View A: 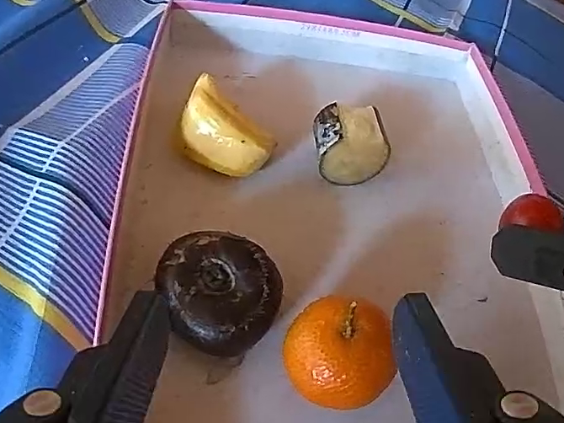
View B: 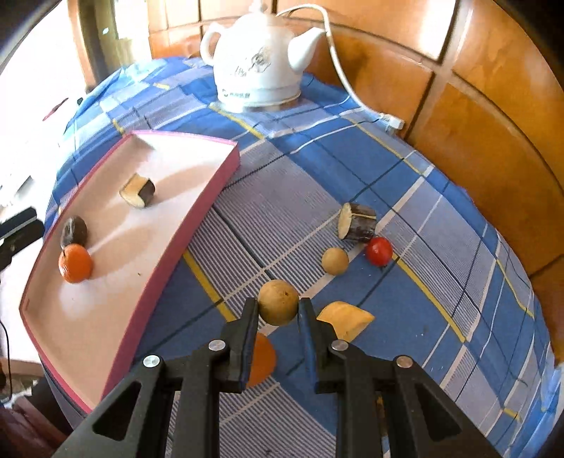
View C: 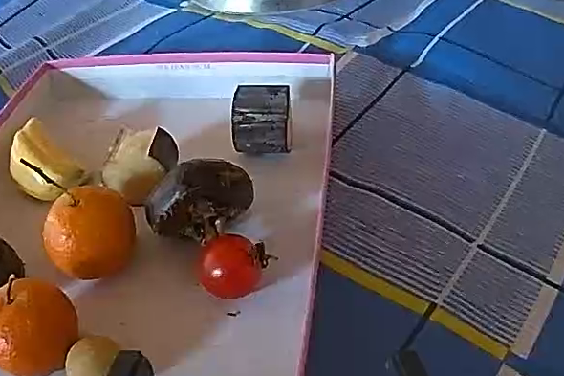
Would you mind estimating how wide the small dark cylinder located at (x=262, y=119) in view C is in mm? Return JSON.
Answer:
{"answer_mm": 30}
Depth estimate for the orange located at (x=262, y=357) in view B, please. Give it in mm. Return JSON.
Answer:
{"answer_mm": 125}
